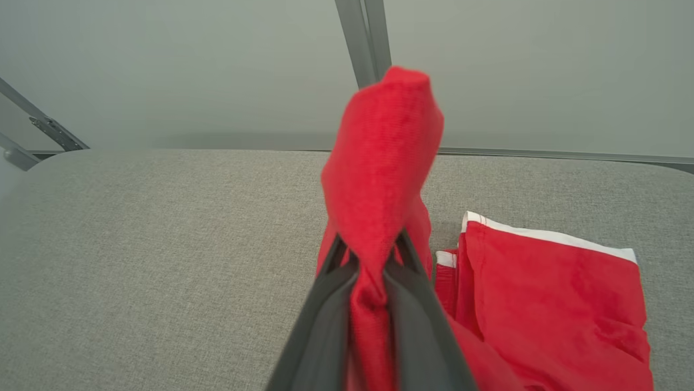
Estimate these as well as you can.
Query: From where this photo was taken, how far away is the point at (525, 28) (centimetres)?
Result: About 44.9 cm
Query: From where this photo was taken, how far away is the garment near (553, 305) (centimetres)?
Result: About 24.8 cm
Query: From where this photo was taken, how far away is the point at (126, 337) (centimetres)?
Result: About 32.6 cm
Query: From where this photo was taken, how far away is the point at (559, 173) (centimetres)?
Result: About 33.7 cm
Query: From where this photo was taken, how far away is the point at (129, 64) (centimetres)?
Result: About 66.8 cm
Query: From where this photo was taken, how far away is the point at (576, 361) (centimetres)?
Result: About 21.9 cm
